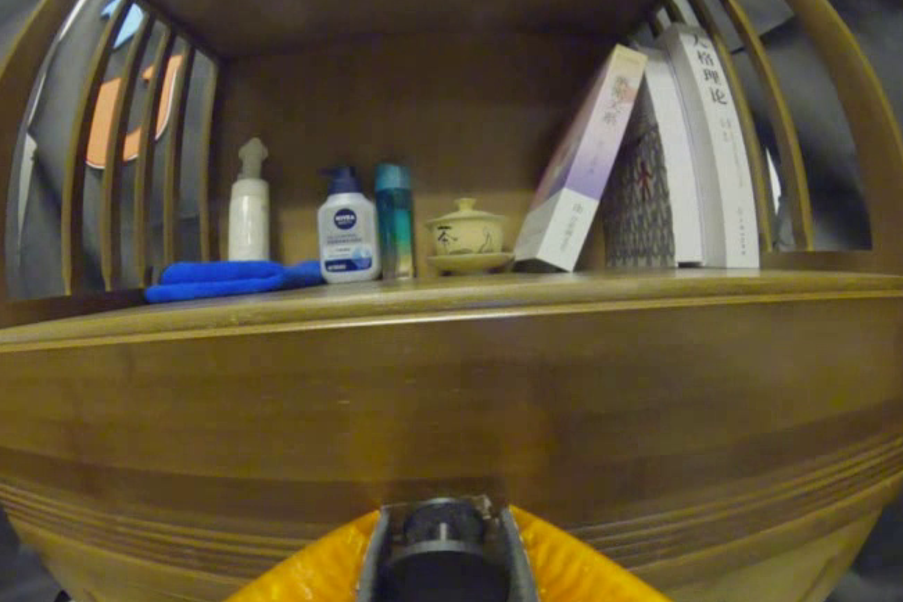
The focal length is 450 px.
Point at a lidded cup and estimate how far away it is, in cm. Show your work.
Position in the image: (466, 232)
Opposite edges: (432, 239), (505, 234)
Apparent size = sqrt((505 - 432)^2 + (239 - 234)^2) = 73 px
Real size ≈ 7.0 cm
Distance from the camera = focal length * real size / apparent size = 450 * 7.0 / 73 = 43.2 cm
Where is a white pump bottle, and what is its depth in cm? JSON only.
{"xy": [248, 203], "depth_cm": 42.6}
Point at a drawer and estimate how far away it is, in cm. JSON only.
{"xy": [439, 458], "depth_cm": 14.4}
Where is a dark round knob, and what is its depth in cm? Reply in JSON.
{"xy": [445, 562], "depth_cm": 10.1}
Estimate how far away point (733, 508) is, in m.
0.153
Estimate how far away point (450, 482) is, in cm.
14.6
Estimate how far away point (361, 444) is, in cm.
14.3
